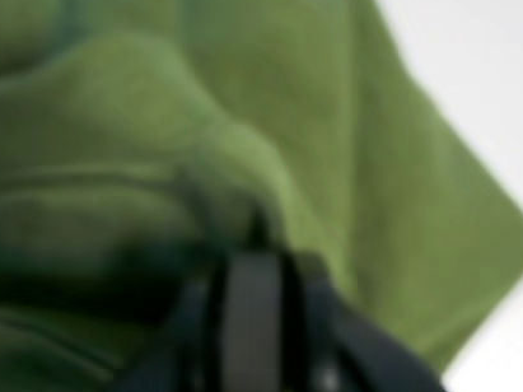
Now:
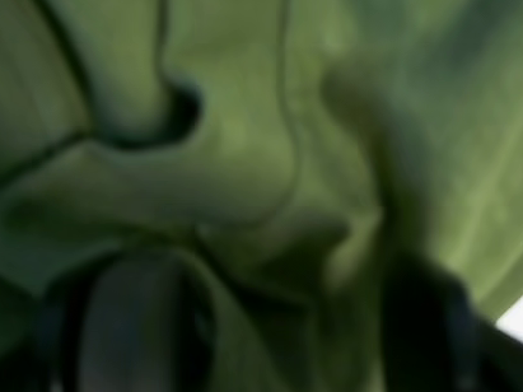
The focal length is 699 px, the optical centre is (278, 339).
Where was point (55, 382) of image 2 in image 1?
on the gripper
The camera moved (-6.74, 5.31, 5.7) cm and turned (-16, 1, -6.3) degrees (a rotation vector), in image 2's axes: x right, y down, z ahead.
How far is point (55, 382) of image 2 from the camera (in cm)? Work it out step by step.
In image 1: it moves with the camera, so can't triangulate
Depth ≈ 8.5 cm
